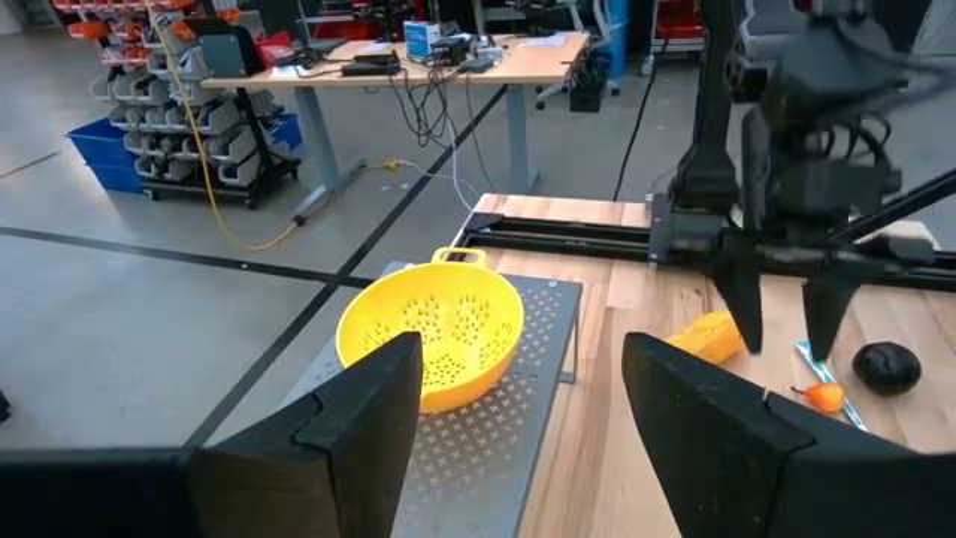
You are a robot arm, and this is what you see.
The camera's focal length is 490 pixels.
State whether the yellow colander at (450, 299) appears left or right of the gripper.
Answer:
left
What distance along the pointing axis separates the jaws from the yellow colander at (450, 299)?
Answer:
32.3 cm
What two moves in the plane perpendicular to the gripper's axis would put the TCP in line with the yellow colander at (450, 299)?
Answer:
left: 4.1 cm / down: 12.3 cm
